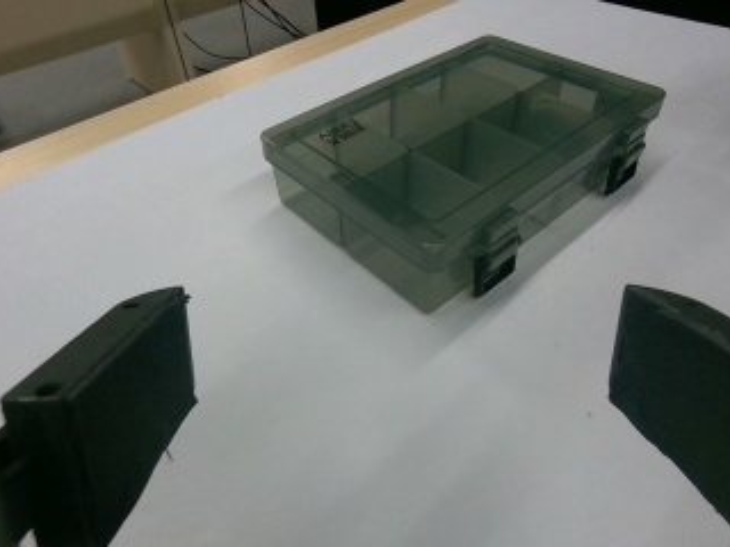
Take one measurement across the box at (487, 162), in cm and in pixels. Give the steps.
Actual span ≈ 21.3 cm
Edge pixels: (322, 234), (660, 89)
Span in the image = sqrt((660 - 322)^2 + (234 - 89)^2) = 368 px
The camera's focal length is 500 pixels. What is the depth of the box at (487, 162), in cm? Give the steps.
Distance from the camera = focal length * actual span / span in the image = 500 * 21.3 / 368 = 28.9 cm
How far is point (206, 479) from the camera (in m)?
0.188
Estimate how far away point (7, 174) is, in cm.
38.4
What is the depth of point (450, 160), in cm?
28.6
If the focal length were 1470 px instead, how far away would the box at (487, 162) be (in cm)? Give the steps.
Distance from the camera = focal length * actual span / span in the image = 1470 * 21.3 / 368 = 85.1 cm
